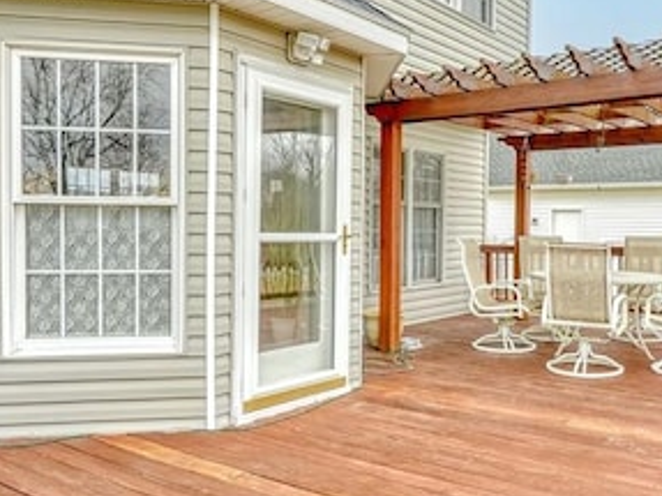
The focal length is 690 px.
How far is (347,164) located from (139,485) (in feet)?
8.24

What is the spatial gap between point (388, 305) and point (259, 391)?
235 centimetres

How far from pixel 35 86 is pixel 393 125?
3216mm

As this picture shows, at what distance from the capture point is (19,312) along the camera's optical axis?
13.4 ft

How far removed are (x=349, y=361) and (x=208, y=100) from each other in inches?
82.6

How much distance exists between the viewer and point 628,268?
7148 millimetres

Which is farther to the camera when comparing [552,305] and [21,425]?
[552,305]

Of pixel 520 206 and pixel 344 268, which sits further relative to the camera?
pixel 520 206

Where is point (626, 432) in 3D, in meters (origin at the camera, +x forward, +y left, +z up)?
(3.91, -1.75, -1.09)

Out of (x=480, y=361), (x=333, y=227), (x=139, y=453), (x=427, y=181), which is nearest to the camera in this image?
(x=139, y=453)

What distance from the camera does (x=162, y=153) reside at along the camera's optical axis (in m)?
4.11

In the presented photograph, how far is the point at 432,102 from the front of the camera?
605 cm

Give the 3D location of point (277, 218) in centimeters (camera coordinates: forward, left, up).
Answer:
(454, 31, 19)

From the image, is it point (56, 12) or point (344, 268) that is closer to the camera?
point (56, 12)

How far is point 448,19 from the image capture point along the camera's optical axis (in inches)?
327

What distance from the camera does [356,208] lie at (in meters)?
5.07

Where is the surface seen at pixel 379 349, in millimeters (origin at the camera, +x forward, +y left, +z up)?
(6606, -491, -962)

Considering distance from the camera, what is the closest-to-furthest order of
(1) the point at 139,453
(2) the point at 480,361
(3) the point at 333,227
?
(1) the point at 139,453, (3) the point at 333,227, (2) the point at 480,361

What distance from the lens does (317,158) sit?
478cm

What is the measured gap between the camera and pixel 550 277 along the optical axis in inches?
215

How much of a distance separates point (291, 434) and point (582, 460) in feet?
5.31

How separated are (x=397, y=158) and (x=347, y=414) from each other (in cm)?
275

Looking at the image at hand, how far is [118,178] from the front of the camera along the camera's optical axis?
411 cm
